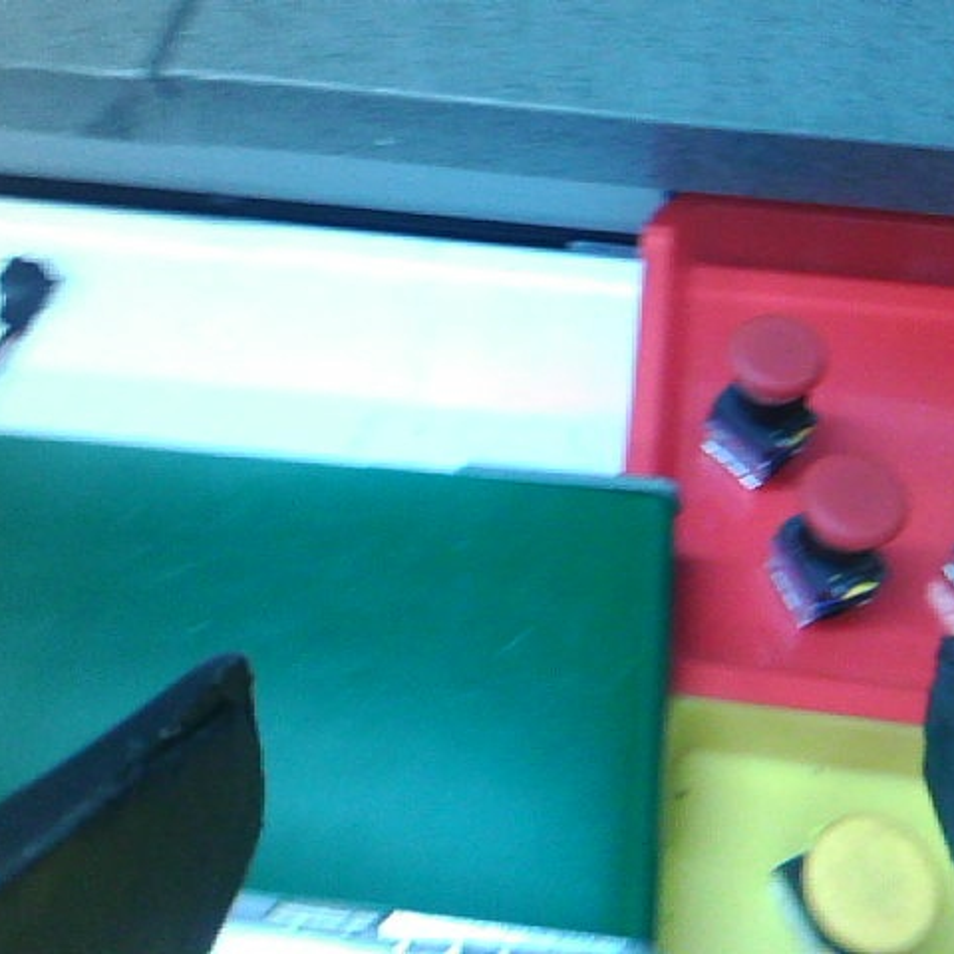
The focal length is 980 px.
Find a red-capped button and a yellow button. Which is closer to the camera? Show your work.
Red-capped button: at (778, 352), depth ≈ 37.4 cm
Yellow button: at (869, 885), depth ≈ 28.0 cm
Comparison: 28.0 < 37.4
Closer: yellow button
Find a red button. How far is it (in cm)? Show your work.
Position in the image: (853, 495)
Edges: (801, 503), (905, 503)
Size in the image = 905 - 801 = 104 px
Physical size ≈ 3.5 cm
Depth = focal length · physical size / size in the image = 980 · 3.5 / 104 = 33.0 cm
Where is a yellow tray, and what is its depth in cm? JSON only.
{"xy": [760, 776], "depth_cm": 36.8}
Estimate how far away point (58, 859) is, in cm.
7.4
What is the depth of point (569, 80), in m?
0.426
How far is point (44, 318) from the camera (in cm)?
47.5
